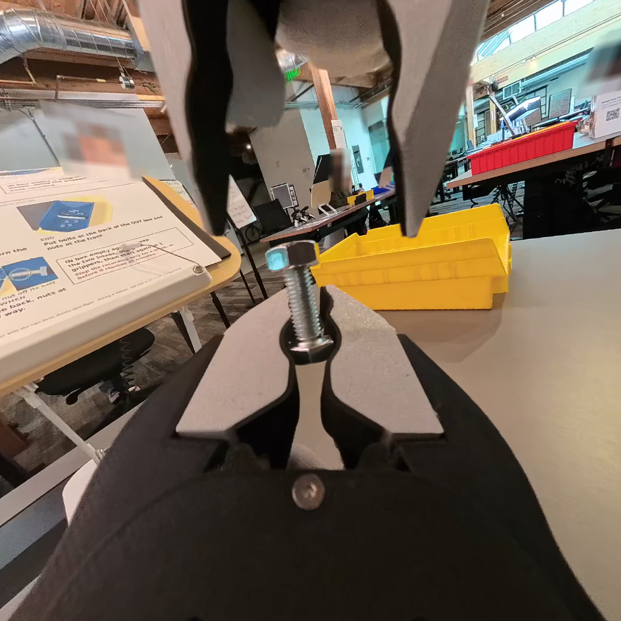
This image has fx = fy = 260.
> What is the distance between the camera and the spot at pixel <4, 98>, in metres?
Maybe 2.631 m.
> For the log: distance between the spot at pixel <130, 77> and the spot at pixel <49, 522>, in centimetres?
My estimate is 406.4 cm.
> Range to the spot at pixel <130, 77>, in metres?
That's 2.793 m.
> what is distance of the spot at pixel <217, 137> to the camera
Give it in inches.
It's about 3.4 in away.
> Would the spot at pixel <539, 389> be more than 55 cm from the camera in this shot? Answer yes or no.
no
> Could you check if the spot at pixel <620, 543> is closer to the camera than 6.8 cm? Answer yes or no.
no
